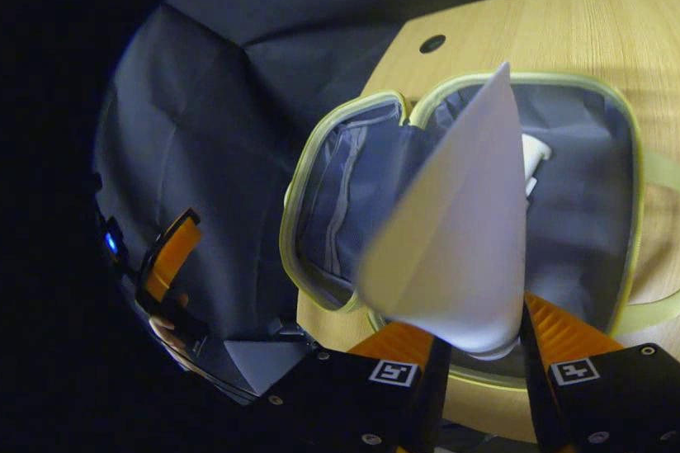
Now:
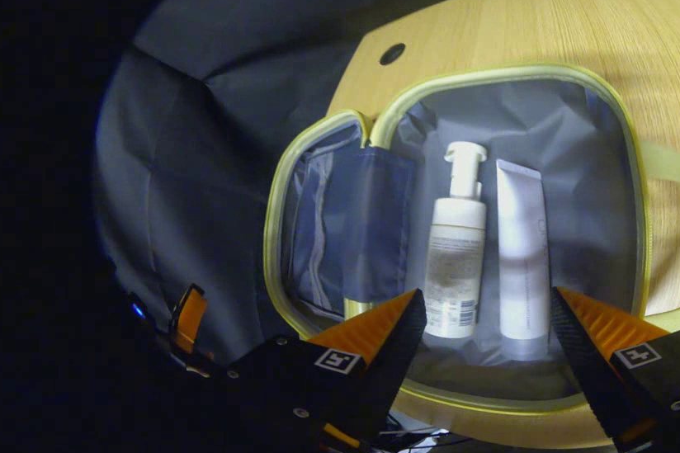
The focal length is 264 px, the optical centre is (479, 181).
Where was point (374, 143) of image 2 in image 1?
[412, 122]
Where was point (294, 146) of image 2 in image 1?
[329, 117]
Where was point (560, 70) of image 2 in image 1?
[586, 81]
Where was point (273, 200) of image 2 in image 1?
[301, 166]
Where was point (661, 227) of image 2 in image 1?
[655, 229]
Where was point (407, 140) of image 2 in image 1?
[441, 124]
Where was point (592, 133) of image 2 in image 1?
[606, 139]
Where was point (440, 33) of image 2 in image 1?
[480, 30]
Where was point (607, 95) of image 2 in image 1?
[624, 108]
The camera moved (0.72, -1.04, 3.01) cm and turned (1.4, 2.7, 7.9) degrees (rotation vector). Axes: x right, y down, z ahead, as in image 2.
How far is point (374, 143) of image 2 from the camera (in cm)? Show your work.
In image 1: (412, 122)
Lens distortion: too large to triangulate
Depth ≈ 22.9 cm
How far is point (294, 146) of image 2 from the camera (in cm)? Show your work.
In image 1: (329, 117)
Lens distortion: too large to triangulate
Depth ≈ 31.0 cm
